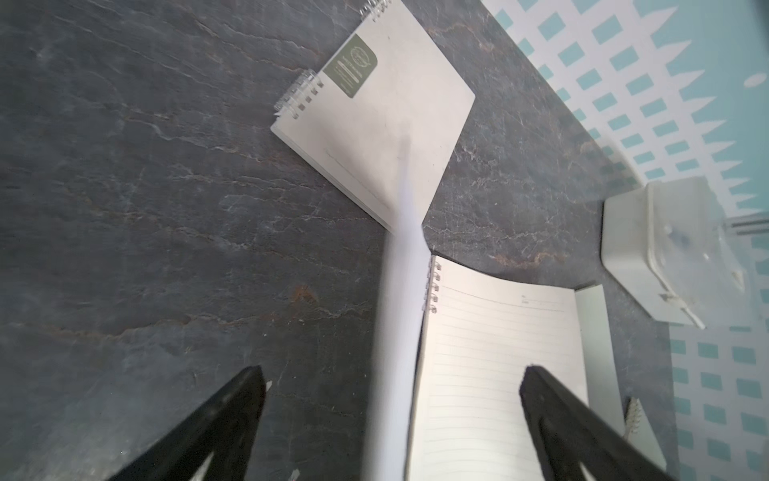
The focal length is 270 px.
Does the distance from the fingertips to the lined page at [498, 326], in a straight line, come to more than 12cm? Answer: yes
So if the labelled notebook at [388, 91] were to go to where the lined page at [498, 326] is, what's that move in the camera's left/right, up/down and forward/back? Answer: right: 12.5cm, down: 23.6cm, forward: 3.0cm
